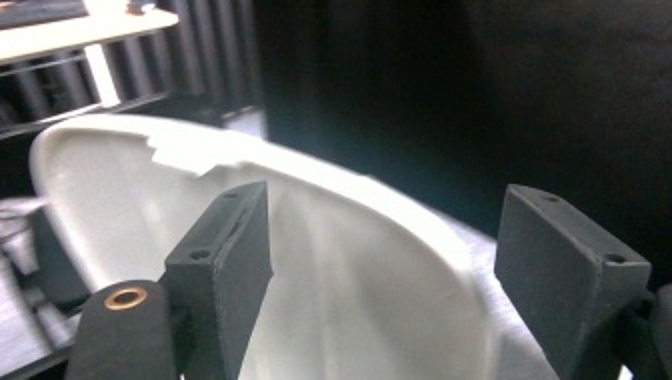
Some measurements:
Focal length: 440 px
From where the picture was taken, the spot at (329, 155) is about 133.4 cm away.
Seen from the camera, the spot at (433, 161) lies at a depth of 123.0 cm.
The spot at (273, 375) and the spot at (579, 329) sit about 12.9 cm from each other.
The camera's distance to the spot at (477, 171) is greater than its distance to the spot at (639, 229) by 21.3 cm.
Comparing how far the spot at (107, 325) and the spot at (273, 375) are from the camera, the farther is the spot at (273, 375).
In the real scene, the spot at (477, 171) and the spot at (107, 325) are separated by 116.1 cm, point to point.
Along the camera's viewing axis, the spot at (579, 329) is 7.6 cm out.
